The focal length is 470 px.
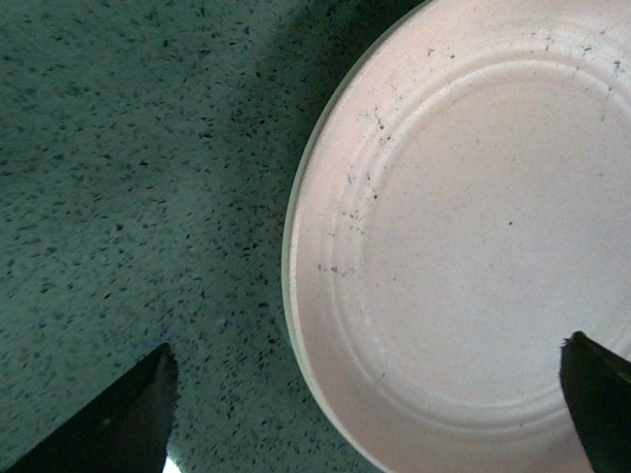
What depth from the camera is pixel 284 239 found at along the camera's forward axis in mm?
166

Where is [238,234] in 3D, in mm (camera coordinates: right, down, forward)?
(-31, -1, 193)

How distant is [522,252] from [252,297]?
0.411ft

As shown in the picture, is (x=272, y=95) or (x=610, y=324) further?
(x=610, y=324)

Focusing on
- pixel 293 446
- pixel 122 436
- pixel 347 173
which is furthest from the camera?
pixel 293 446

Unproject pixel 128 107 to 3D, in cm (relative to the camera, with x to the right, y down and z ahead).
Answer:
(-6.9, -4.8, 17.7)

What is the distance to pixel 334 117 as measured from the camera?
0.539 ft

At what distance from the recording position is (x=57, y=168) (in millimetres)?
174

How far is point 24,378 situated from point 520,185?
0.22 metres

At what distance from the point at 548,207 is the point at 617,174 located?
40mm

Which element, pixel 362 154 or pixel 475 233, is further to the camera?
pixel 475 233

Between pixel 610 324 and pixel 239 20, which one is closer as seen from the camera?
pixel 239 20

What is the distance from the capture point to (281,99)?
0.19m

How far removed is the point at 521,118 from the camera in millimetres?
208

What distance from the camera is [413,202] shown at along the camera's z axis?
0.659 feet

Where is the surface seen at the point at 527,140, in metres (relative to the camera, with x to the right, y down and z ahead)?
(0.095, -0.043, 0.211)

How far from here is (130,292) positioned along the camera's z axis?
185 mm

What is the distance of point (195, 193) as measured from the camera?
18.7 centimetres

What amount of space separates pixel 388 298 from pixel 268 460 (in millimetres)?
91

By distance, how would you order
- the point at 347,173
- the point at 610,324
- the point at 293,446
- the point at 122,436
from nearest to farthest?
1. the point at 122,436
2. the point at 347,173
3. the point at 293,446
4. the point at 610,324

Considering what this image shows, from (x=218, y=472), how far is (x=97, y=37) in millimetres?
181

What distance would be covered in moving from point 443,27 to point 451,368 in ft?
0.48

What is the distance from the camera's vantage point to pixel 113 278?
0.600 ft
